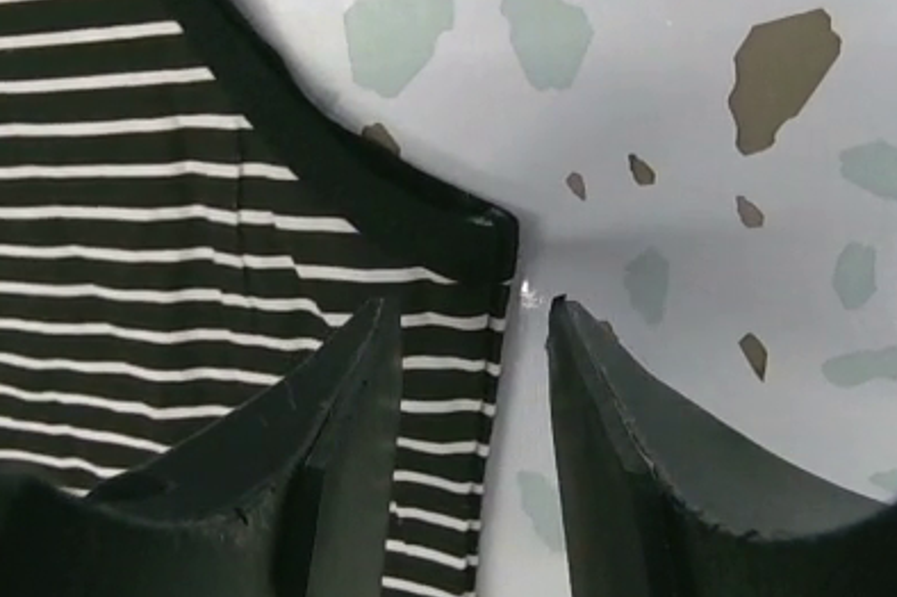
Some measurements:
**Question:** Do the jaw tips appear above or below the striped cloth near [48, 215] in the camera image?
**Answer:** Below.

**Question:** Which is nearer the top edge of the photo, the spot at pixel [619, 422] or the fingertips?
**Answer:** The fingertips.

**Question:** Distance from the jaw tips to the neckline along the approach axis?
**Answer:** Approx. 24 mm.

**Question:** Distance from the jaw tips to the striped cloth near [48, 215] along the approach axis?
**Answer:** Approx. 47 mm.

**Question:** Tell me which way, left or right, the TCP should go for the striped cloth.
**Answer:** Left.

